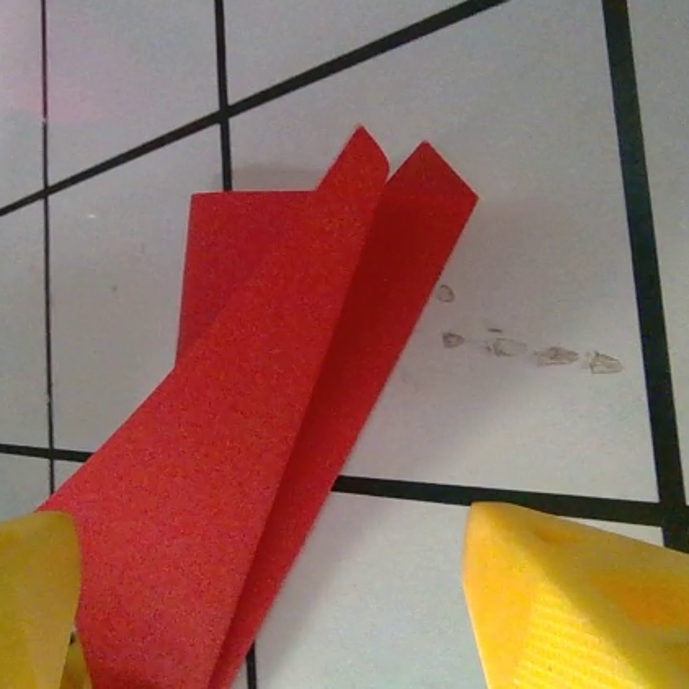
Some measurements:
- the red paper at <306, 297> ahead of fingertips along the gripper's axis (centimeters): 6
